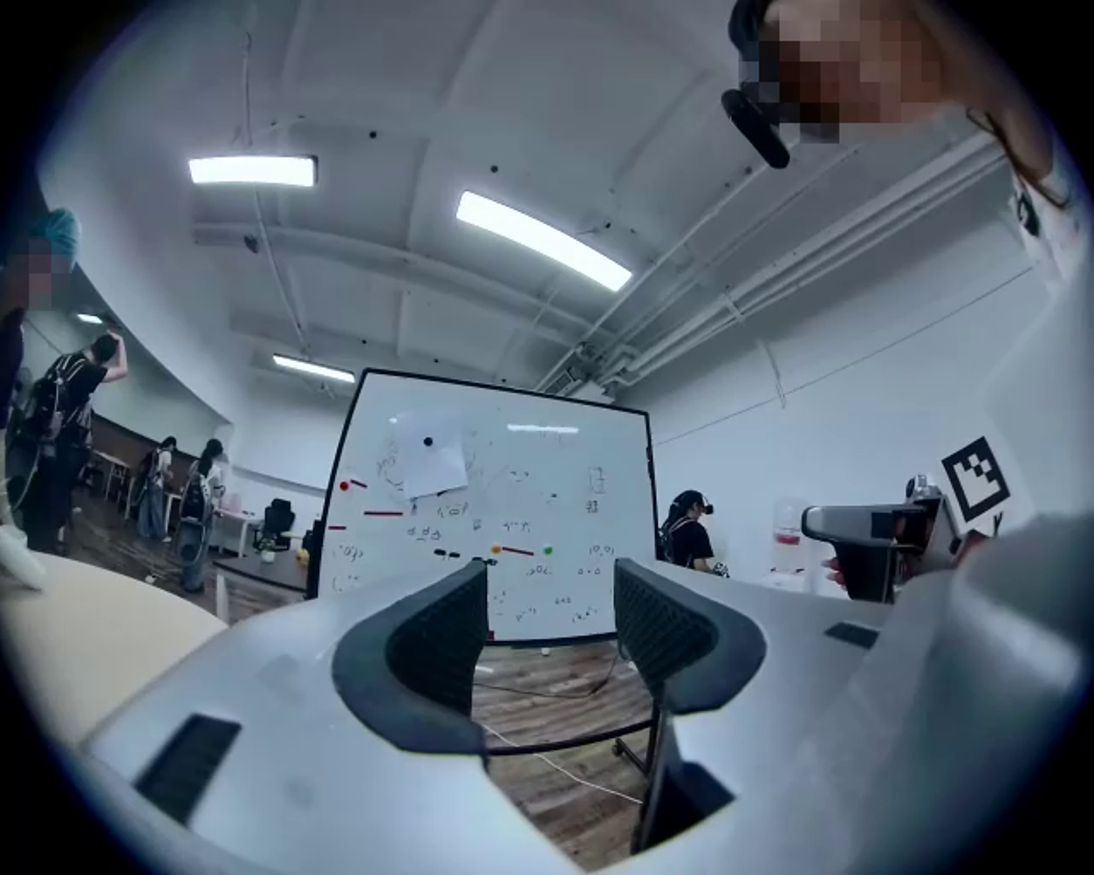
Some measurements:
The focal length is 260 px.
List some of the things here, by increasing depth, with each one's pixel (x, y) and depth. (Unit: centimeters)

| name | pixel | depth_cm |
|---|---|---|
| white paper sheet | [431, 460] | 82.4 |
| white whiteboard | [559, 491] | 90.4 |
| rectangular ceiling light | [474, 209] | 119.9 |

